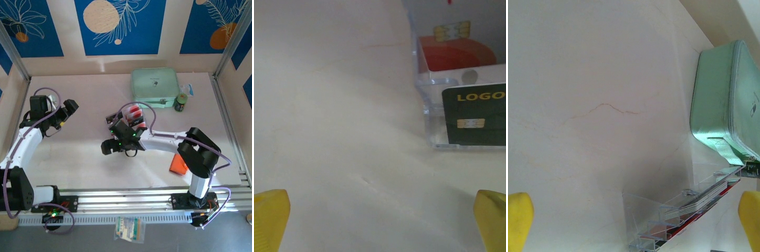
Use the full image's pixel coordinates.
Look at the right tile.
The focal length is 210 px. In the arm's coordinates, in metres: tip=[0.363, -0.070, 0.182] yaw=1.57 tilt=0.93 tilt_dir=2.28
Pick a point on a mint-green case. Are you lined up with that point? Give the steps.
Mint-green case: at (731, 99)
Going straight down, the gripper lands at: (520, 173)
Gap right in the picture ≈ 0.331 m
Gap up in the picture ≈ 0.110 m
Picture right, in the arm's axes = (cos(yaw), sin(yaw)) = (cos(1.57), sin(1.57)) = (0.001, 1.000)
Picture up, in the arm's axes = (-sin(yaw), cos(yaw)) = (-1.000, 0.001)
Move = gap right * picture right + gap up * picture up = 0.331 * (0.001, 1.000) + 0.110 * (-1.000, 0.001) = (-0.110, 0.331) m
Target = tip + move = (0.363, -0.070) + (-0.110, 0.331) = (0.253, 0.261) m
Length of the move = sqrt((-0.110)^2 + 0.331^2) = 0.349 m
Lined up (within 0.02 m)? 0.349 >= 0.02, so no
